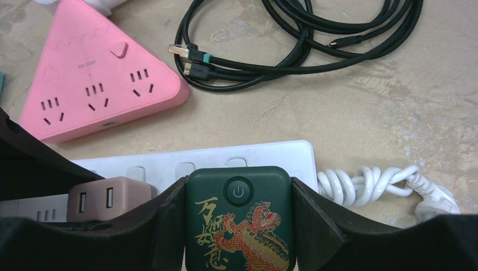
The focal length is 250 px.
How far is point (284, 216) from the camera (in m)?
0.122
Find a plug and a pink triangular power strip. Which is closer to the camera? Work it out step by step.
Plug: at (103, 199), depth ≈ 15.0 cm
Pink triangular power strip: at (103, 84), depth ≈ 21.2 cm
Comparison: 15.0 < 21.2
Answer: plug
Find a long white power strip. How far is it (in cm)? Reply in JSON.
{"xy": [156, 169], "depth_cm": 19.1}
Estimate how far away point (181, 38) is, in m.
0.253
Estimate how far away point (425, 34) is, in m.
0.236
